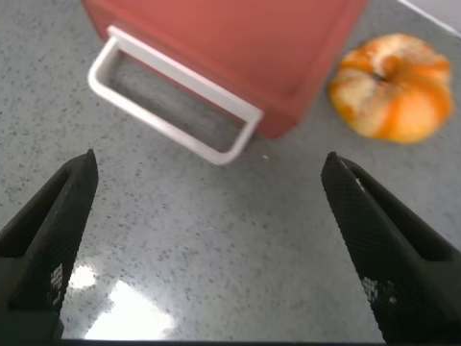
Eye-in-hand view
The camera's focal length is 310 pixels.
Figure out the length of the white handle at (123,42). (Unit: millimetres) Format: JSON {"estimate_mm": 149}
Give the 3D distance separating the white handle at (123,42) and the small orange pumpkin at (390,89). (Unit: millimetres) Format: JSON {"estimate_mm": 243}
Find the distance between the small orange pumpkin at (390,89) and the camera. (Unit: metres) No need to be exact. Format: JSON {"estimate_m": 0.28}
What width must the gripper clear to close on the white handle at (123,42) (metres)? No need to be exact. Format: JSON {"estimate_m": 0.06}
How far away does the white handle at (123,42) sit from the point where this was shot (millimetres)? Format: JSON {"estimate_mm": 269}
